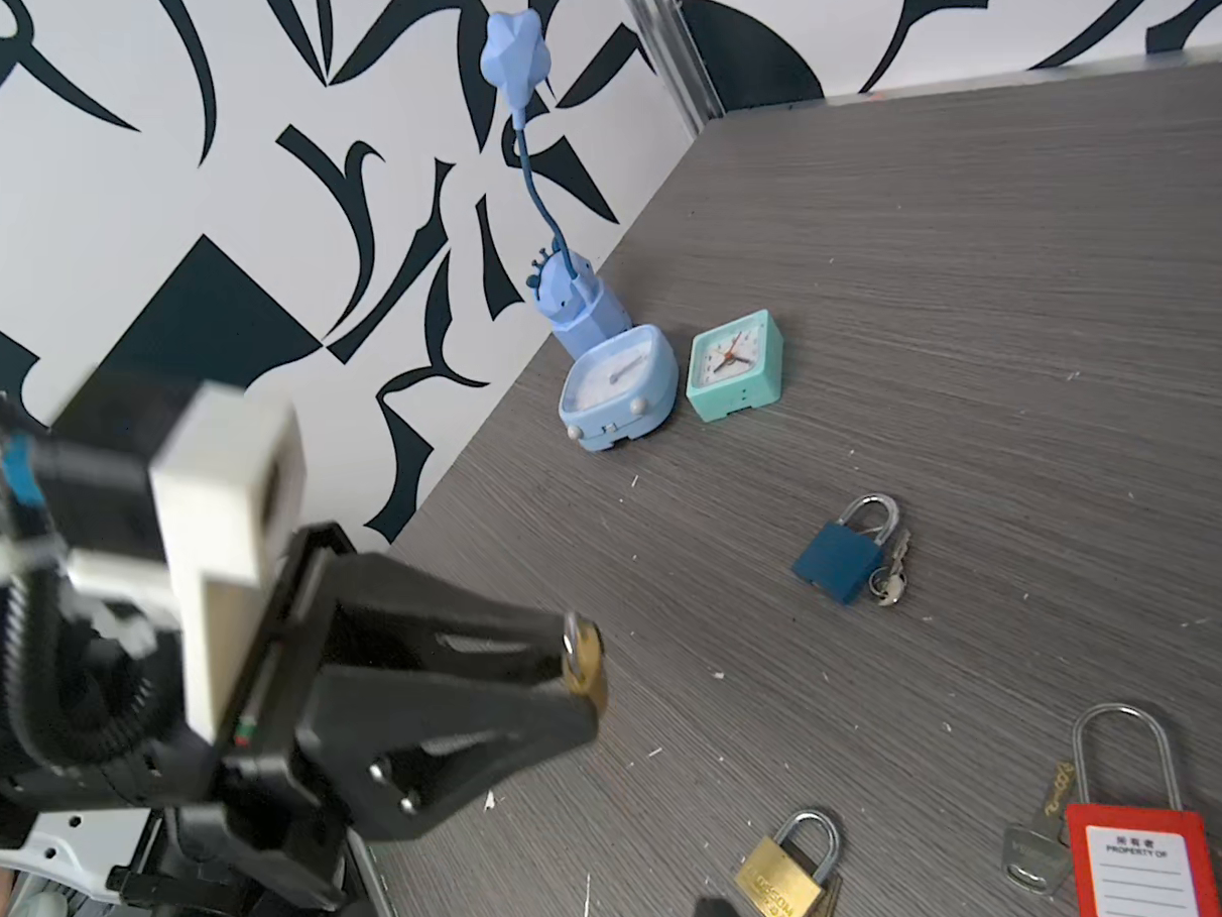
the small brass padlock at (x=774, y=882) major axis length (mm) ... 53
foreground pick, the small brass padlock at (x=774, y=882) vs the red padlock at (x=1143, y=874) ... red padlock
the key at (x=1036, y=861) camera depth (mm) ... 273
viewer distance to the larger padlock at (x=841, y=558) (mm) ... 378
